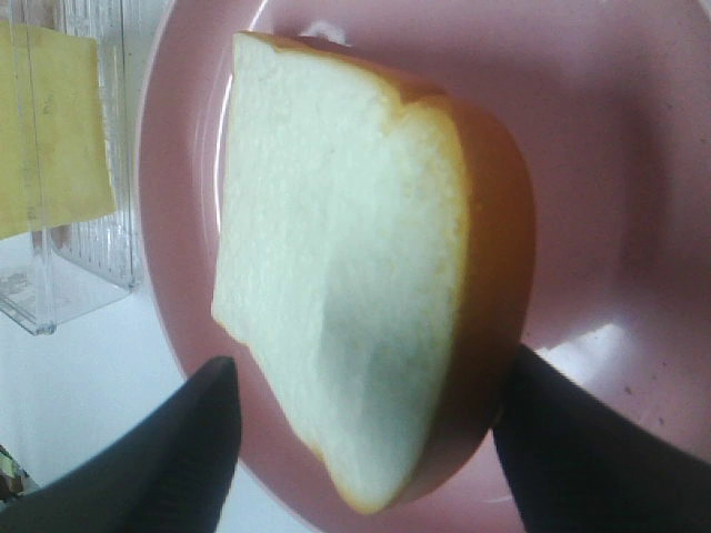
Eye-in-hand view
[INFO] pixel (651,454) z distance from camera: 0.076 m
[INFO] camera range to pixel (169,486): 0.081 m
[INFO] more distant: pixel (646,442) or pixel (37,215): pixel (37,215)
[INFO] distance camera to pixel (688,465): 0.073 m
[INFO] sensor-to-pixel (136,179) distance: 0.216 m
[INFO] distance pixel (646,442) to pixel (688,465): 0.007 m
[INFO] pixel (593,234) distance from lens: 0.139 m
